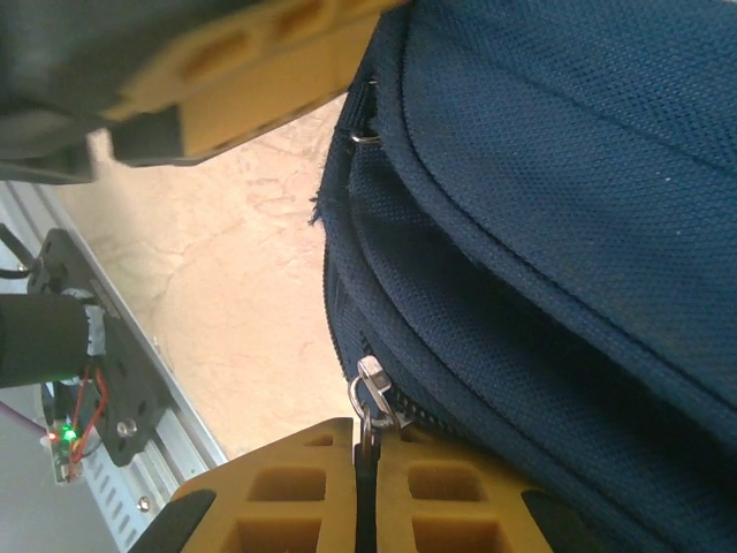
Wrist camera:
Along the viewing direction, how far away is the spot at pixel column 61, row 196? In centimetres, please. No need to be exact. Somewhere near 39 cm.
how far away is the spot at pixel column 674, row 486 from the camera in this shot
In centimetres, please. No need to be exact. It's roughly 6 cm from the lens.
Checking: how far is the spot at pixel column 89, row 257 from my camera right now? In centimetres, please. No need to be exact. I'd estimate 36 cm.
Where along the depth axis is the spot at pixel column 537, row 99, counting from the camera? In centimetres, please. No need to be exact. It's about 7 cm away.
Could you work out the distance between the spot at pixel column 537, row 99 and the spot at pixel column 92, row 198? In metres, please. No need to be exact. roughly 0.38 m
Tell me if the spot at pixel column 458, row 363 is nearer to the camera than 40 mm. Nope.
